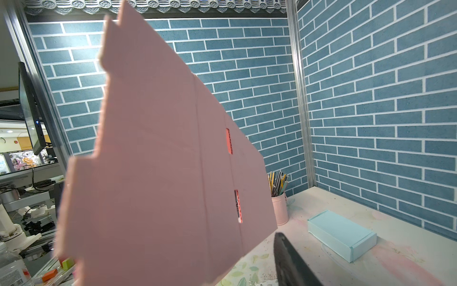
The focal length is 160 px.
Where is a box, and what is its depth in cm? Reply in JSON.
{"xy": [350, 239], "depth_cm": 45.9}
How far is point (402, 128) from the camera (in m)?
0.51
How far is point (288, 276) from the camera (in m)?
0.07
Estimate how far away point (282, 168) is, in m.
0.87
